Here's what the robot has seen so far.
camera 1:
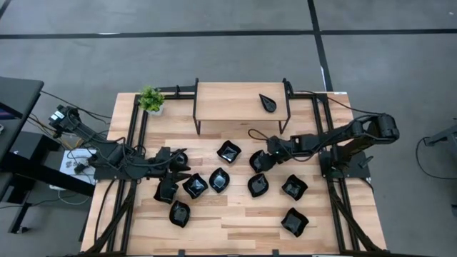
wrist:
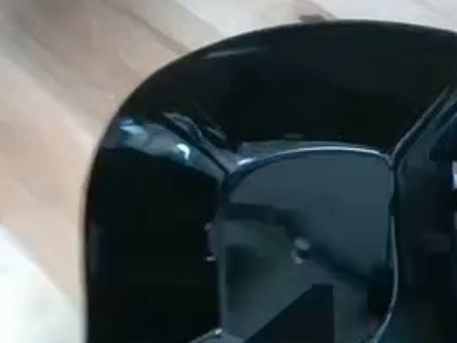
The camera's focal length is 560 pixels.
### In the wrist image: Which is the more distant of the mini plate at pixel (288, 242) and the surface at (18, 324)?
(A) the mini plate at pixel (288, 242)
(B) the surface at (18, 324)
B

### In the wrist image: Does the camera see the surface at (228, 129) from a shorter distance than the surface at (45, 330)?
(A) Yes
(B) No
A

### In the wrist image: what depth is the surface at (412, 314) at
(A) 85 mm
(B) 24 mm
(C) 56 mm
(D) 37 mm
A

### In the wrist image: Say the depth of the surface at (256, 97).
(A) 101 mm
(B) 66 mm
A

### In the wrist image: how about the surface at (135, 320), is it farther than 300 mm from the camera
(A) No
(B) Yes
A

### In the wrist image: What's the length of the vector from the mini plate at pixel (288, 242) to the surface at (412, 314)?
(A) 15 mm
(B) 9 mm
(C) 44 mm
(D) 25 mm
D

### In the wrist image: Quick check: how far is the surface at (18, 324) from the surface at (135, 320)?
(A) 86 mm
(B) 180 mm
A

